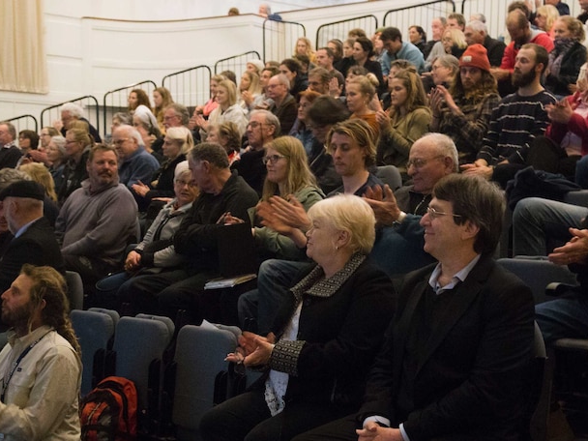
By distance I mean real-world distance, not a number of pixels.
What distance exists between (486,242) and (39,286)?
1733 millimetres

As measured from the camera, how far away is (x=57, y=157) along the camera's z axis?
8.06 meters

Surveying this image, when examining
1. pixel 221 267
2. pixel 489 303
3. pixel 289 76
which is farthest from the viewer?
pixel 289 76

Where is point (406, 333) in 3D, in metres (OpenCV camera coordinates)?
(0.33, 0.33, 2.53)

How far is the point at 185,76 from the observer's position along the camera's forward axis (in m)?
13.4

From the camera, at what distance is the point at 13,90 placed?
12520mm

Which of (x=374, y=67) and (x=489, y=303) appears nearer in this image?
(x=489, y=303)

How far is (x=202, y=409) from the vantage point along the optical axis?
3601 mm

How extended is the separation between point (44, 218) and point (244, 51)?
9.04 meters

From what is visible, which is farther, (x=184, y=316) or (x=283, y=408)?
(x=184, y=316)

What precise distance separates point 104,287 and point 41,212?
2.80 ft

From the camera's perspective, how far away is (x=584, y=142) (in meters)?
4.60

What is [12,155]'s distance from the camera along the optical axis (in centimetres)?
952

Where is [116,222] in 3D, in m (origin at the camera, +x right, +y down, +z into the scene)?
(-1.08, 0.02, 5.28)

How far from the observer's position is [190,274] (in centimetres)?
476

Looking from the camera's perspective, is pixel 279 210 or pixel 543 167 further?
pixel 543 167

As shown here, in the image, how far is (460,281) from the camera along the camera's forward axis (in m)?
2.49

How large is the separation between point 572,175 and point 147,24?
1027 cm

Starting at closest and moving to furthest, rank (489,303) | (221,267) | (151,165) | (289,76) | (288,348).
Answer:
(489,303) → (288,348) → (221,267) → (151,165) → (289,76)

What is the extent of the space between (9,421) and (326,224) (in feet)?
4.27

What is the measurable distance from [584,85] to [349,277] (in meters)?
3.05

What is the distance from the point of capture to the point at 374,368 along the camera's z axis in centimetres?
267

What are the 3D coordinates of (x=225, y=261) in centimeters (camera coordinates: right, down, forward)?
(-33, 20, 425)
